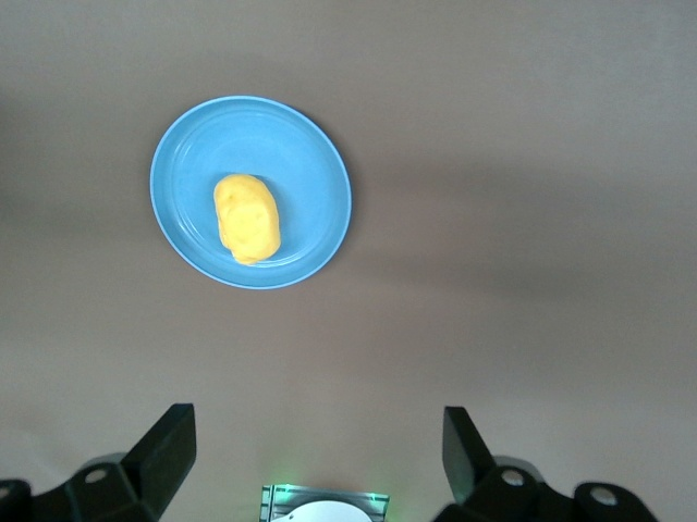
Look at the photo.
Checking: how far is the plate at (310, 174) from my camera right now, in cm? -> approx. 42.2 centimeters
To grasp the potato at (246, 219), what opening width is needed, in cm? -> approx. 5.7 centimeters
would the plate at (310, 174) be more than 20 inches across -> no
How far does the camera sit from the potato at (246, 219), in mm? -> approx. 395 millimeters
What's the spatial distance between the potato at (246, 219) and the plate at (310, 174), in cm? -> approx. 7.9 centimeters
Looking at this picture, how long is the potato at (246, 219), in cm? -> approx. 8.6 centimeters
